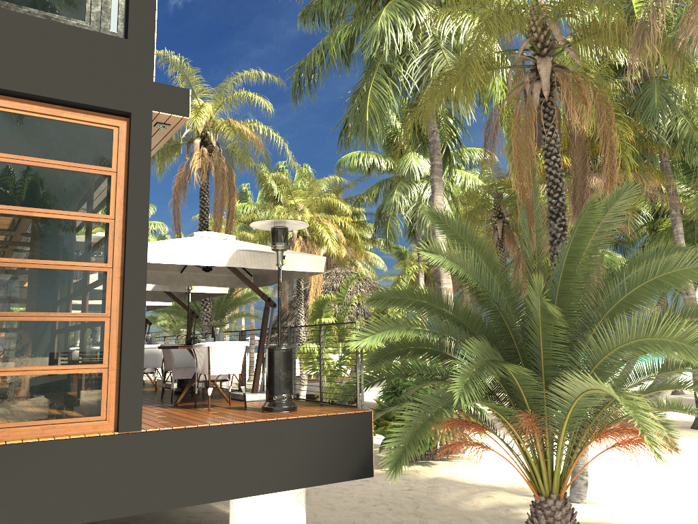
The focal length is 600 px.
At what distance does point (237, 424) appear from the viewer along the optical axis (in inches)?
231

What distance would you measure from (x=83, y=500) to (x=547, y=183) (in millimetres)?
8208

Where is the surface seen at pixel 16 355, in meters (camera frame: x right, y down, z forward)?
(-2.77, 0.87, 5.02)

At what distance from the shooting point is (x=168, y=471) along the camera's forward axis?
5.46 m

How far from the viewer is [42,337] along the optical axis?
16.9ft

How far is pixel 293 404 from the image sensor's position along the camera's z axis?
22.1 feet

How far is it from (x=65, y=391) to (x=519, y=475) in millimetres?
9076

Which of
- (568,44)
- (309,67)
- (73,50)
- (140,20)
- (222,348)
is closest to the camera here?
(73,50)

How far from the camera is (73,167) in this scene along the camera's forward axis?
5.46 m

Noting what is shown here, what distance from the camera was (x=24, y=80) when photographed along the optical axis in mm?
5264

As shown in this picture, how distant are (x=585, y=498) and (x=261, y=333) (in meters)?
5.62

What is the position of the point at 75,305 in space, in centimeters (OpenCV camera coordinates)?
(-241, 48, 532)

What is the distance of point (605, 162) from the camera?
9.36 metres

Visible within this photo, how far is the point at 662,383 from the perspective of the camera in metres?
7.43

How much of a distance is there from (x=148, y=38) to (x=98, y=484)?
13.6ft

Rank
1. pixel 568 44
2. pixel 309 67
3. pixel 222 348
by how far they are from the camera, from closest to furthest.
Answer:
pixel 222 348
pixel 568 44
pixel 309 67

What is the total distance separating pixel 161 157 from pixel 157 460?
19.2 metres

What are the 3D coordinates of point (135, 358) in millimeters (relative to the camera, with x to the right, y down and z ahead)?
(-1924, 972, 5441)

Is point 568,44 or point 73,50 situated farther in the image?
point 568,44

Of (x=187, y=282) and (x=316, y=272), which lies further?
(x=187, y=282)

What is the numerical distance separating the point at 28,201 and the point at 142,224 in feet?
3.16

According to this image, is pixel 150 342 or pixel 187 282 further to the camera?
pixel 150 342

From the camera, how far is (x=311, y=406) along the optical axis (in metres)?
7.20
